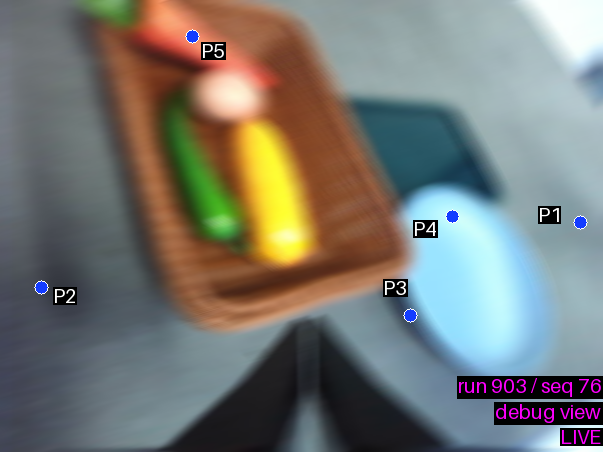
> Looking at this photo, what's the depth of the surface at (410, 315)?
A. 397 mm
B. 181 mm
A
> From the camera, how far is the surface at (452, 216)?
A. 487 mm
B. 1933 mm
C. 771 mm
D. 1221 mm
A
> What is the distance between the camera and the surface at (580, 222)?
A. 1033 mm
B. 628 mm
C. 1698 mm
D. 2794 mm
B
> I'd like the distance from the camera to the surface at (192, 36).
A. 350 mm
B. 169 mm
A
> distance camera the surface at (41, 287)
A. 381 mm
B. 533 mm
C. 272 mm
C
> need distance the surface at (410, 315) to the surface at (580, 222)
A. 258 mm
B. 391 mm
B
